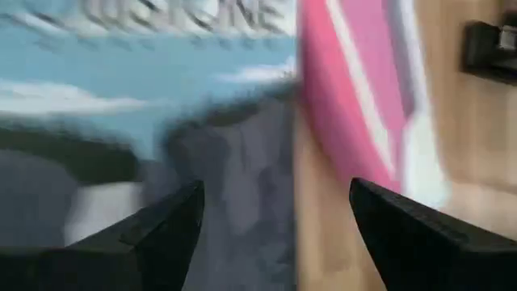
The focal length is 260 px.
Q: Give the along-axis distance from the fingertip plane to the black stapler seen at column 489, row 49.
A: Estimated 12.5 centimetres.
